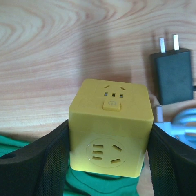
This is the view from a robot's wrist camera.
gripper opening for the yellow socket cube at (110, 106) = 5.6 centimeters
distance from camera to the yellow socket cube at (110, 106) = 12.1 centimeters
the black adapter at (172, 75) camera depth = 16.4 centimeters
